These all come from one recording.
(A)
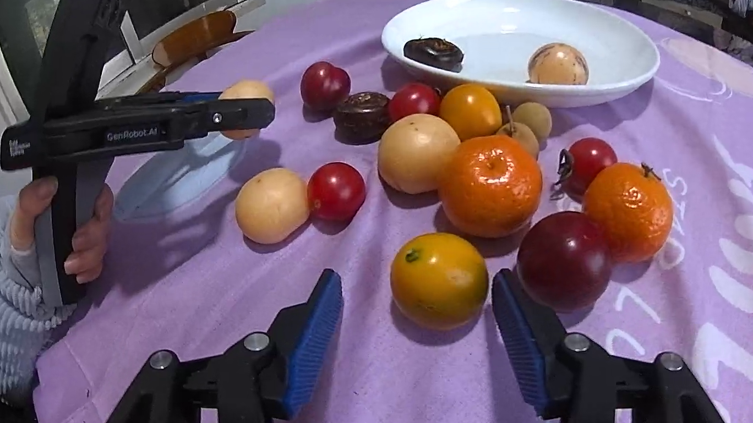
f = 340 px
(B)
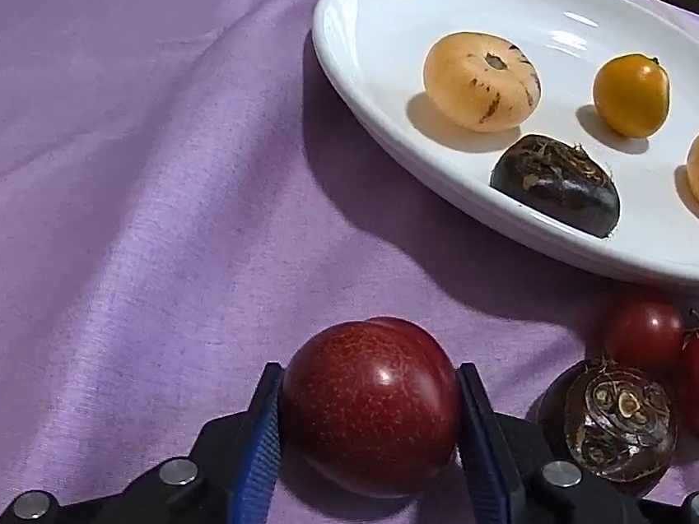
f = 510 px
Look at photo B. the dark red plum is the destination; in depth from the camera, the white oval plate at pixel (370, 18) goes closer
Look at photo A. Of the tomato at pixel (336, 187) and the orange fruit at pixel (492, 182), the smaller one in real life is the tomato.
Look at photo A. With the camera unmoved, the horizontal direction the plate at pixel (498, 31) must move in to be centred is left.
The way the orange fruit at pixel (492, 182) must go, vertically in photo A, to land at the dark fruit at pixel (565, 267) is down.
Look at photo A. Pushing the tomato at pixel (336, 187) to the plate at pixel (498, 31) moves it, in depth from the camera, farther
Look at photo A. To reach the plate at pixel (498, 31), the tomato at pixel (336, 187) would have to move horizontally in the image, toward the right.
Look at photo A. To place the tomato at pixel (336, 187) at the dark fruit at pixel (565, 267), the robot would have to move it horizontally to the right in the image.
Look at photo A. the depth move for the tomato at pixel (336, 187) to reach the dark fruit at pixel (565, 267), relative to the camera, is closer
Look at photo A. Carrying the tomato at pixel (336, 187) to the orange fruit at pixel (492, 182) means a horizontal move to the right in the frame.
